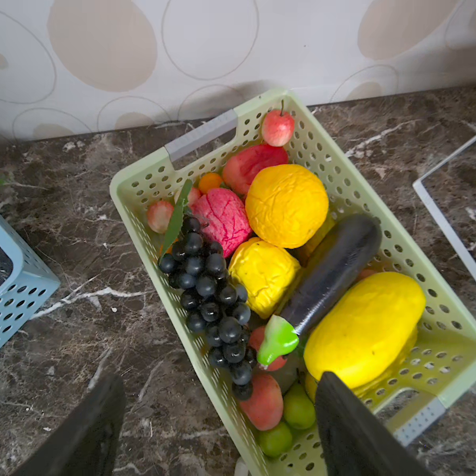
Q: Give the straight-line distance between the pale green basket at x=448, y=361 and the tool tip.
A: 9.5 inches.
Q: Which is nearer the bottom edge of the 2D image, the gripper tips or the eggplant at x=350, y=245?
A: The gripper tips.
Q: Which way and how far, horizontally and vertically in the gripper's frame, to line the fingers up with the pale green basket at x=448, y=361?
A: 7.8 inches to the right, 4.0 inches down.
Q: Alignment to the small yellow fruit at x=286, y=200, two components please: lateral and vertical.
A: 2.3 inches to the right, 0.6 inches up.
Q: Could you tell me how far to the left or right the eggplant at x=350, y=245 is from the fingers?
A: 4.7 inches to the right.
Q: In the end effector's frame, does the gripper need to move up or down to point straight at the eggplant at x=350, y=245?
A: Down.
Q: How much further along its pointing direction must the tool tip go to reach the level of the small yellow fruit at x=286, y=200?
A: 5.8 inches.
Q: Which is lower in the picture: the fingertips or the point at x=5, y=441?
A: The point at x=5, y=441.
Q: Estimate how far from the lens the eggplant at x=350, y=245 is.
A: 9.2 inches.
